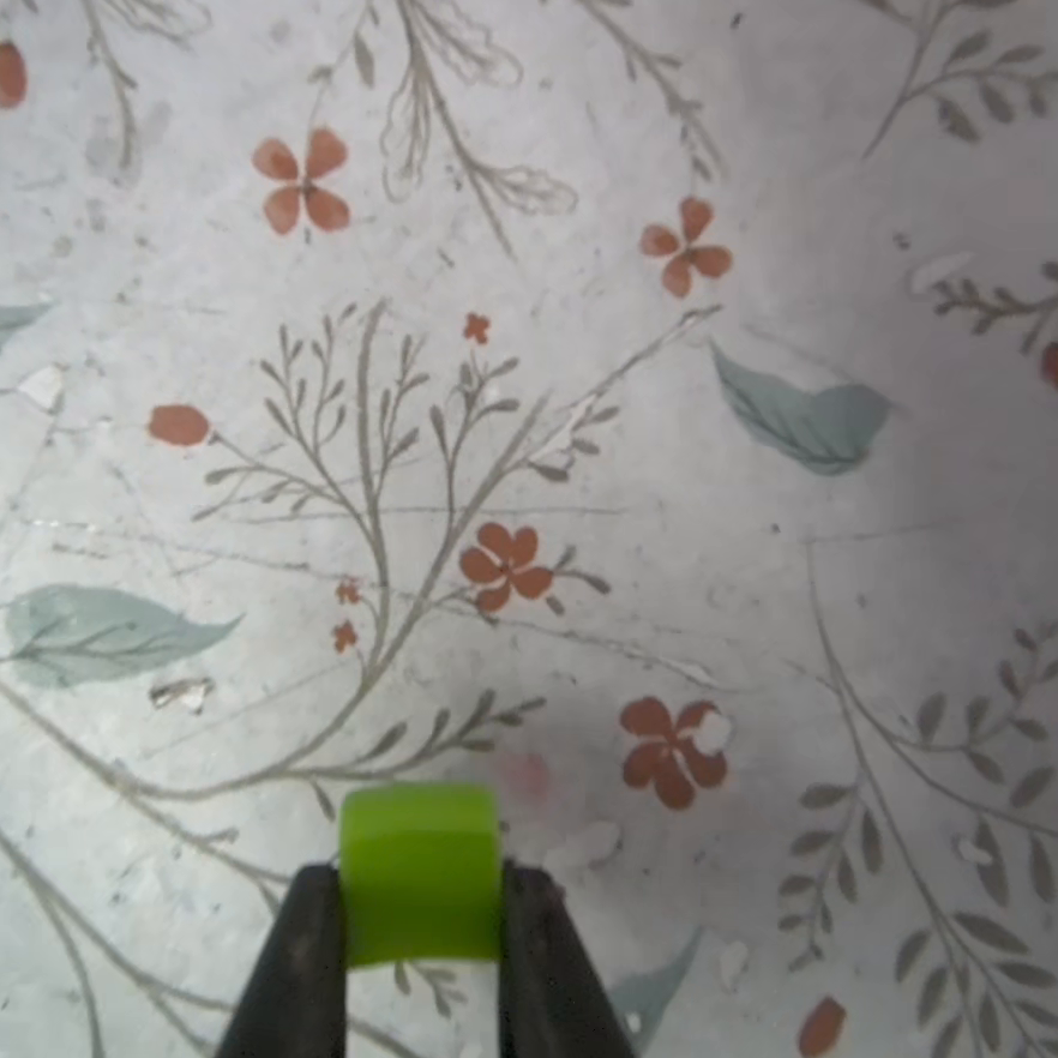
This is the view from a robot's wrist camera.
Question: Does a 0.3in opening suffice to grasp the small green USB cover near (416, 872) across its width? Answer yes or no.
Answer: No.

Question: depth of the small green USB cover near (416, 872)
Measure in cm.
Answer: Around 8.9cm.

